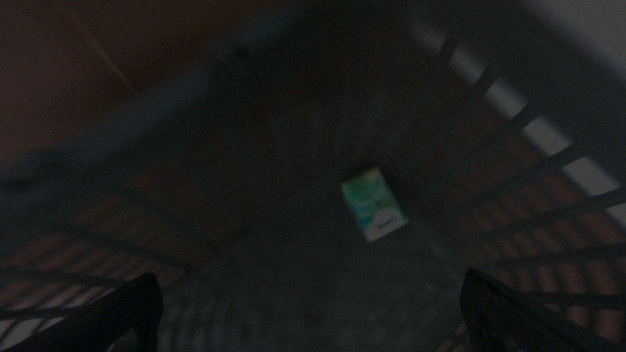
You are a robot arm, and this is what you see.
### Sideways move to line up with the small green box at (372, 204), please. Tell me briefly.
About 0.07 m to the right.

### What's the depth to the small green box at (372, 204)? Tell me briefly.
About 0.37 m from the camera.

